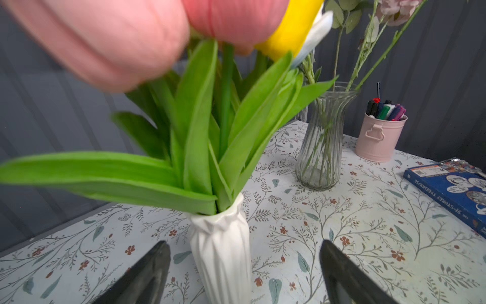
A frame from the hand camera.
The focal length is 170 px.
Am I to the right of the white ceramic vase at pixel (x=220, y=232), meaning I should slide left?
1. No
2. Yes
2
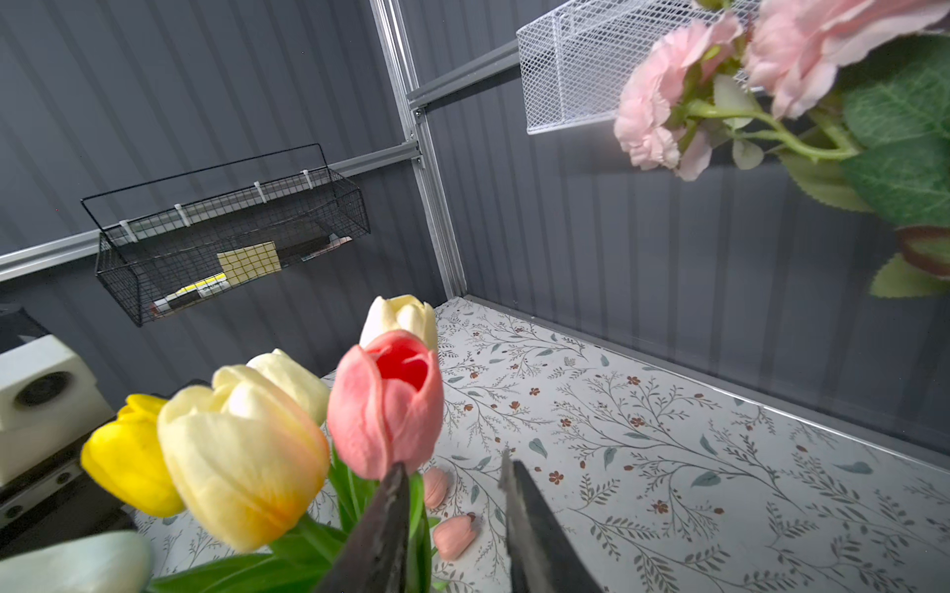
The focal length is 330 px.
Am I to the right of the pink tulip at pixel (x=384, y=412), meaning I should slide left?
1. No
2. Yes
2
